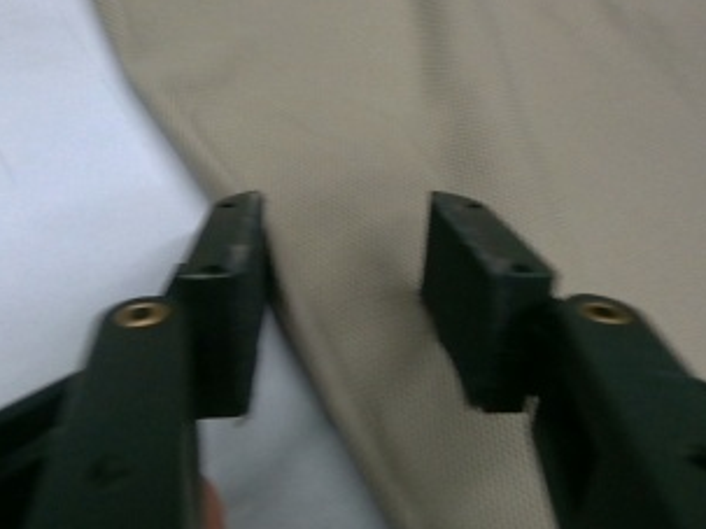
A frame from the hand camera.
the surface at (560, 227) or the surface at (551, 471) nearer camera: The surface at (551, 471).
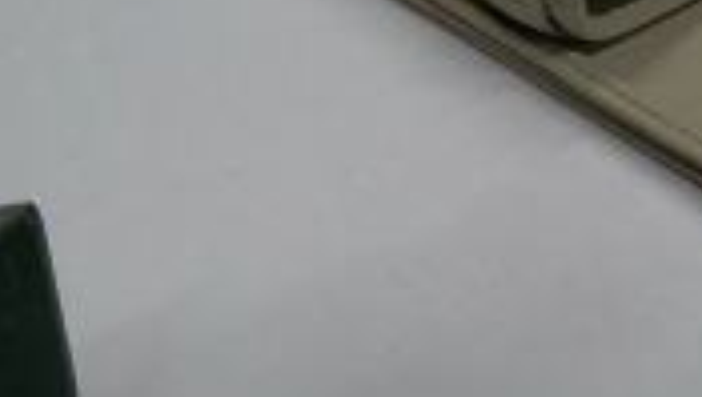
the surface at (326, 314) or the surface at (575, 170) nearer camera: The surface at (326, 314).
